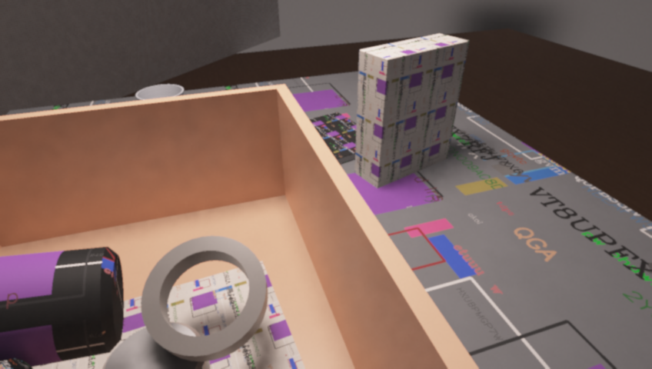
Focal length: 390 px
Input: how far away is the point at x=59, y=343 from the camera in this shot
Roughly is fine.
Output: Approximately 0.24 meters
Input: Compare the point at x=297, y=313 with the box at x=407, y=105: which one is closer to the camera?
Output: The point at x=297, y=313
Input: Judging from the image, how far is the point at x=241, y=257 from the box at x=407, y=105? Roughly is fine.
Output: Approximately 0.33 meters
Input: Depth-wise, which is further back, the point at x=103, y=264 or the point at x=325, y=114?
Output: The point at x=325, y=114
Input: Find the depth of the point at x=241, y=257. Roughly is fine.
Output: Approximately 0.36 meters
